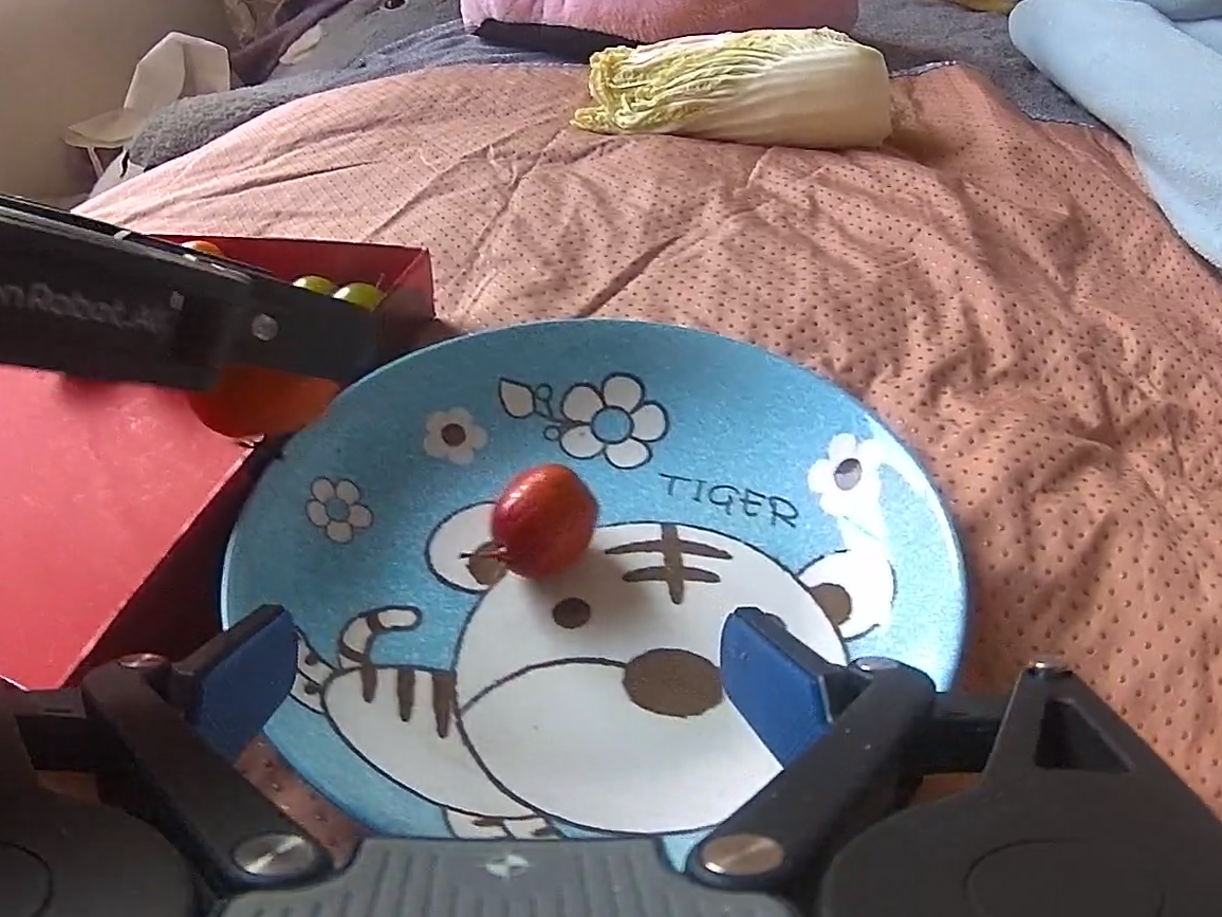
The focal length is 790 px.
- To end up at the plate near [914, 534], should the small red fruit near [544, 515] be nudged left or right?
- right
- Does the small red fruit near [544, 515] have a width below 8 cm?
- yes
